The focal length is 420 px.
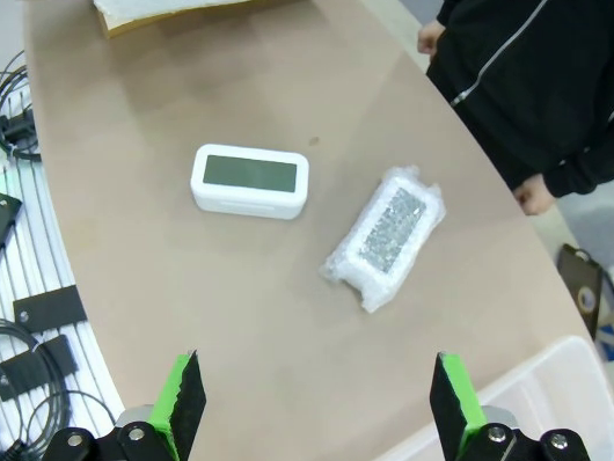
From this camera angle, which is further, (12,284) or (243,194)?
(12,284)

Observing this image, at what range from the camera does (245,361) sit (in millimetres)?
449

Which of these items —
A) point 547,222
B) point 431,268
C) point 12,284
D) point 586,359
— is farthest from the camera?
point 547,222

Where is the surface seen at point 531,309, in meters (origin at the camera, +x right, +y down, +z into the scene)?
(0.313, 0.108, 0.521)

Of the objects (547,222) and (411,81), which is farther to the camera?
(547,222)

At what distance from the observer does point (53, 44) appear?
0.582 meters

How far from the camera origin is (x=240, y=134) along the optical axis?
557 mm

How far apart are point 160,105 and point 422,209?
15.15 inches

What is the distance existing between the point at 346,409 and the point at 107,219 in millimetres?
369

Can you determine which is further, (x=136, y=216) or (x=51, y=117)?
(x=51, y=117)

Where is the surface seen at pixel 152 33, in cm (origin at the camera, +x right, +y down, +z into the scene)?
(-25.3, -32.9, 61.2)

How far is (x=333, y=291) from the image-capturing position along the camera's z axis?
493 mm

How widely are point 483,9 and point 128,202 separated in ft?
2.031

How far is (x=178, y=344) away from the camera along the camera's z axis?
1.460ft

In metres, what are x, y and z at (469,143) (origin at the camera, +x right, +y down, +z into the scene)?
(0.253, -0.136, 0.611)

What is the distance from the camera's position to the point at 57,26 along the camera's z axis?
598 mm

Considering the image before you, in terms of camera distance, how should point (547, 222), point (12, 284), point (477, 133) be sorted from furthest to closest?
point (547, 222), point (477, 133), point (12, 284)

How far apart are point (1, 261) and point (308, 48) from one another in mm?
627

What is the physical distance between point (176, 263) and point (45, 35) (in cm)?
50.7

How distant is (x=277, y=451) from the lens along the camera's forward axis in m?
0.416

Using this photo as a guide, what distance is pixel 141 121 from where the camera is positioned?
1.788 feet

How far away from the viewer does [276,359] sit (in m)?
0.455

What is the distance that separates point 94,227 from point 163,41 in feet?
1.086
